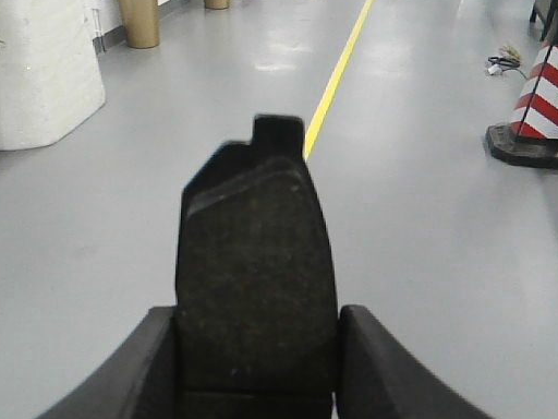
How far does the surface at (281, 278) sit from the surface at (56, 131), in m? A rough figure will do. Tell me briefly.
About 2.7 m apart.
Need the closer of the surface at (39, 362) and the surface at (56, 131) to the camera. Tell me briefly.
The surface at (39, 362).
How far does the surface at (553, 94) lie from the point of view of this shot, in m? A rough figure will do. Tell me briefly.
The surface at (553, 94) sits about 2.4 m away.
Please estimate how far the surface at (207, 287) lies from the surface at (553, 94). [m] A rough figure will do. Tell me briefly.
Around 2.6 m, point to point.
What's farther from the viewpoint: the surface at (480, 192) or the surface at (197, 111)? Tell me briefly.
The surface at (197, 111) is further.
Q: distance between the surface at (480, 192) and the surface at (39, 362), in m? A rough figure will do. Tell me briefly.
Straight line: 1.7 m.
